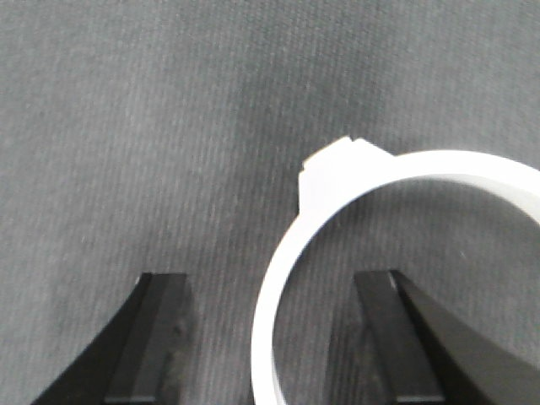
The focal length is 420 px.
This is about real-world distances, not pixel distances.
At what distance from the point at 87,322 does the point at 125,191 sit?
48mm

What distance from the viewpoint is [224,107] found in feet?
0.506

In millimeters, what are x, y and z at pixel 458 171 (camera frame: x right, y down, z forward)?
(53, -5, 118)

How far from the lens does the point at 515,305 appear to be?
13.9cm

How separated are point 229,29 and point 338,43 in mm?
40

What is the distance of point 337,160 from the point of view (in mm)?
128

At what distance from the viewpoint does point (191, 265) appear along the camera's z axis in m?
0.148

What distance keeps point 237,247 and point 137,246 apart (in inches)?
1.41

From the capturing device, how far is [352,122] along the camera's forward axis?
15.0cm

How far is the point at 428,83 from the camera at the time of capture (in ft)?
0.484

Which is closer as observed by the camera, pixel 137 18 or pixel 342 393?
pixel 342 393

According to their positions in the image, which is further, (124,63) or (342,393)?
(124,63)

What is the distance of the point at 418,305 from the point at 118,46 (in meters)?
0.135

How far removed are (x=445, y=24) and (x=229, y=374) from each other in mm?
141

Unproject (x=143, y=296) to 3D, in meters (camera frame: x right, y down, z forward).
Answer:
(-0.031, 0.026, 0.102)

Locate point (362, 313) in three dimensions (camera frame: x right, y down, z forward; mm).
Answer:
(22, 29, 97)

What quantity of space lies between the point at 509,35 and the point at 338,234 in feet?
0.300

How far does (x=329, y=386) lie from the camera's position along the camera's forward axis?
138 millimetres

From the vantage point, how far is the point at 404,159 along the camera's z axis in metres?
0.119

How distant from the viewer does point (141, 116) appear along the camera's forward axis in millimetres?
156
